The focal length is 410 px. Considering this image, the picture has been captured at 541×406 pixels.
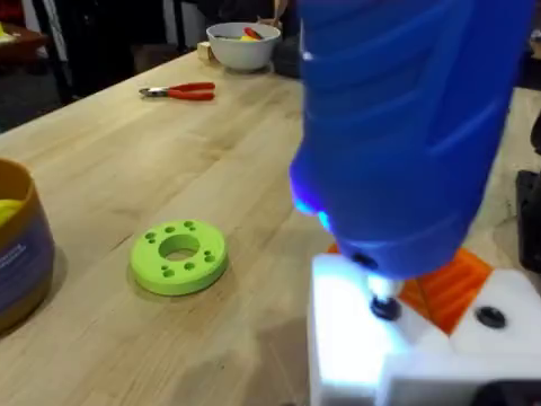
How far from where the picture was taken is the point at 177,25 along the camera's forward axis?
2.583 metres

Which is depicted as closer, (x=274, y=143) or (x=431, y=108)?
(x=431, y=108)

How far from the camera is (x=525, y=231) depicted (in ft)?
1.400

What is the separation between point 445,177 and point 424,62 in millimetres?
30

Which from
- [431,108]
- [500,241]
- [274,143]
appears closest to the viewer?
[431,108]

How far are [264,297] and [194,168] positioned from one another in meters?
0.239

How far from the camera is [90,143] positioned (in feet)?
1.952

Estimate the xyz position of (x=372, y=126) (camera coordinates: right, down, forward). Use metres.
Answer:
(0.025, -0.019, 0.100)

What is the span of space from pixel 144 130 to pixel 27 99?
2.716 m

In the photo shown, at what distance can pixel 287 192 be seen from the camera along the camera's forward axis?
0.503 meters

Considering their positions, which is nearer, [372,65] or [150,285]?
[372,65]

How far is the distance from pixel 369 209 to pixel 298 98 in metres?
0.667

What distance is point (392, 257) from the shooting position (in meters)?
0.123

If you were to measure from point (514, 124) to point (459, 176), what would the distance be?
69.4cm

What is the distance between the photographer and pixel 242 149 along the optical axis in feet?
1.937

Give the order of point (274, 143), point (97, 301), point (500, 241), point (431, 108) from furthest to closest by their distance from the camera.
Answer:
1. point (274, 143)
2. point (500, 241)
3. point (97, 301)
4. point (431, 108)

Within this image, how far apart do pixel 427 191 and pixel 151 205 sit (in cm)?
41.2

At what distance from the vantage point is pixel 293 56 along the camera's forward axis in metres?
0.810

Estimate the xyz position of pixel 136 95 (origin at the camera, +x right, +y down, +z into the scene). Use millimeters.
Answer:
(-237, -192, 748)

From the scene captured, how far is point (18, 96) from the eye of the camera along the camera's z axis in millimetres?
2917

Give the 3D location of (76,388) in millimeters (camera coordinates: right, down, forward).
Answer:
(-137, 131, 298)

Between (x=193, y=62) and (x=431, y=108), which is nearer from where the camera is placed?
(x=431, y=108)

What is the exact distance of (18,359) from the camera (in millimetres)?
317
